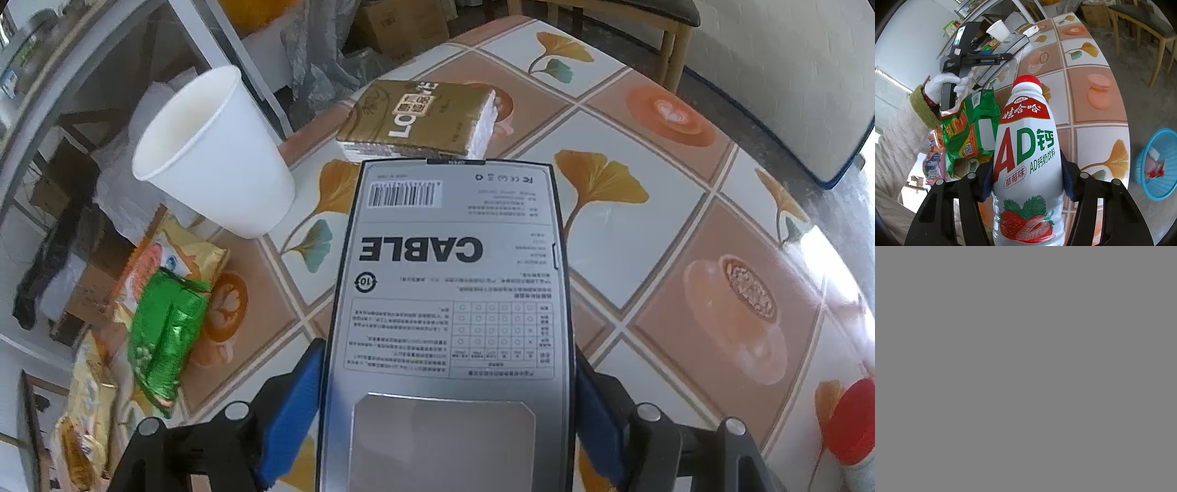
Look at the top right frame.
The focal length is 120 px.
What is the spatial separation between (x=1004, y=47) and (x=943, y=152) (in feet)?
1.147

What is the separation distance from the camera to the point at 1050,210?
0.212 feet

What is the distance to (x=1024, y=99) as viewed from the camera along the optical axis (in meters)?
0.109

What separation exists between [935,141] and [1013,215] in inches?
16.43

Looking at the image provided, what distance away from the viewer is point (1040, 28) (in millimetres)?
272

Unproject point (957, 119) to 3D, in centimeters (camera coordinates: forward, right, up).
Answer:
(26.2, -18.4, 1.1)

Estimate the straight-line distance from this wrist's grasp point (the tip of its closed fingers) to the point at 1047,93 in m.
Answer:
0.093

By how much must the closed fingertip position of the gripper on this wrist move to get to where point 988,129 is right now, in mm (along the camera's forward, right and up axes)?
(33, -60, 27)

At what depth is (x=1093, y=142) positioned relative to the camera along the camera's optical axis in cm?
11.1

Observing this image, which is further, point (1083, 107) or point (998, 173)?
point (1083, 107)

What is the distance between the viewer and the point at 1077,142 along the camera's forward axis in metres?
0.121

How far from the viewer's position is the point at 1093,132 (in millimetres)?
116

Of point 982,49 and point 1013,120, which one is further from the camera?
point 982,49

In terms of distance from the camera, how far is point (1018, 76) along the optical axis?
21.9 centimetres

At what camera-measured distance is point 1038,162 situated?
80 mm

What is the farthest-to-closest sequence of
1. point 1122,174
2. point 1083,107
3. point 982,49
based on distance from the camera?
1. point 982,49
2. point 1083,107
3. point 1122,174

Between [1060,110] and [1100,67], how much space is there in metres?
0.096

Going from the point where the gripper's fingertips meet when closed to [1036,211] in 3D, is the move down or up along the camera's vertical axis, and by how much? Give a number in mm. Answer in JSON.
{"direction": "down", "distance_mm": 23}

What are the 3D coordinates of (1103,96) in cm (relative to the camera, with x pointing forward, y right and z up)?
(12.2, 9.4, 3.3)

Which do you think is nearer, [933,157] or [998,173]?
[998,173]

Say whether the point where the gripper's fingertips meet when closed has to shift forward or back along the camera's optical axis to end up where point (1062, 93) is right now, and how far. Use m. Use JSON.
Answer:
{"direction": "forward", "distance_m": 0.024}

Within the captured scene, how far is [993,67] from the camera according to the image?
269 mm

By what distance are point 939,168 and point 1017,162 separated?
0.313 metres

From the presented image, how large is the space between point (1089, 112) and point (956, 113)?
29.5 centimetres

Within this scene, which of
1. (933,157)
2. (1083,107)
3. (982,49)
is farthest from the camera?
(982,49)

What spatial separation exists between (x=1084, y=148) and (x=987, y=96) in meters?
0.174

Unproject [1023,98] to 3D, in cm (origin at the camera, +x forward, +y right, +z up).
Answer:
(10.9, -0.5, 2.4)
